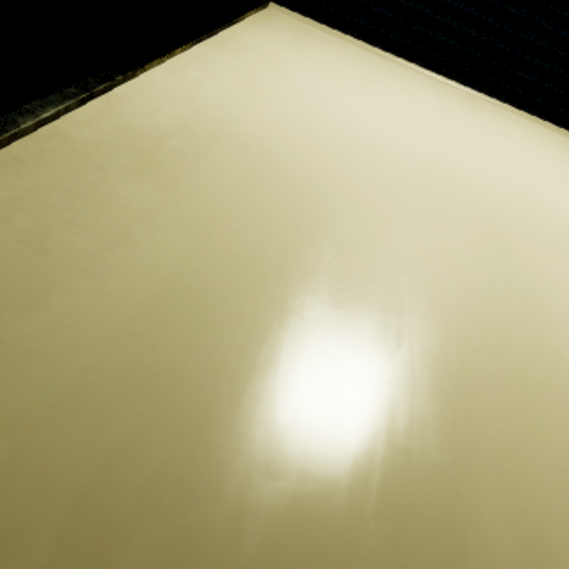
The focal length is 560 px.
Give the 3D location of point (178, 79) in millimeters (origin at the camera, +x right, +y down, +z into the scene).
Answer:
(-341, -695, 2143)

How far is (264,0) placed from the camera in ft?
11.7

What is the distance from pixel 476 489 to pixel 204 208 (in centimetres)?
94

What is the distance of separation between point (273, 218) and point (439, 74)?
8.69 feet

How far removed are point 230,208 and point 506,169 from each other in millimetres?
1549

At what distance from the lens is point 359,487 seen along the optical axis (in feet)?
2.88

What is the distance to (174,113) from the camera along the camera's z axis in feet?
6.23

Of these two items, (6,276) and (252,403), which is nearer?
(252,403)

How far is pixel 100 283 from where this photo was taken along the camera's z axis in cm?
114

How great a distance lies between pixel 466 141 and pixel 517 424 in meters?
1.88

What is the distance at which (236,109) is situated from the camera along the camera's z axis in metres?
2.08

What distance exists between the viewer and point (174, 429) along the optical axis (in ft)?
2.95

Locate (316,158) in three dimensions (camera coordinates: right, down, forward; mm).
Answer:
(123, -411, 1939)

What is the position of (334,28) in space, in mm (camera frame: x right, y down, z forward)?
(364, -1660, 3899)

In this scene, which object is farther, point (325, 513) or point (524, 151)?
point (524, 151)

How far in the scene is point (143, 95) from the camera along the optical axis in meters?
1.94

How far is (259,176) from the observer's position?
67.2 inches

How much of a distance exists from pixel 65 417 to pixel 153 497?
0.61 ft

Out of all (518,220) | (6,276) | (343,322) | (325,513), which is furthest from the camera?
(518,220)

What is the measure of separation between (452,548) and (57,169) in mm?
1187

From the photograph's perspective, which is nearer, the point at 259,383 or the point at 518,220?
the point at 259,383

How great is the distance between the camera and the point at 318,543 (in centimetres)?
78

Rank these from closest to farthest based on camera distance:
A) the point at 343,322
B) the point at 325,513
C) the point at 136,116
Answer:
1. the point at 325,513
2. the point at 343,322
3. the point at 136,116
